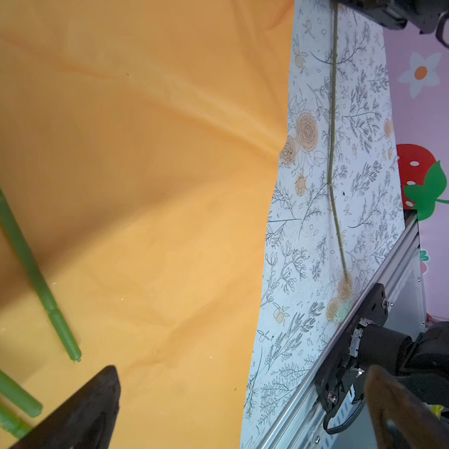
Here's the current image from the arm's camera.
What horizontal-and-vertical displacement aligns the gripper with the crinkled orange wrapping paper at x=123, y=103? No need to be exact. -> Move the gripper 3 inches to the left and 3 inches up.
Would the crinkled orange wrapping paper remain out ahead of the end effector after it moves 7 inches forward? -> no
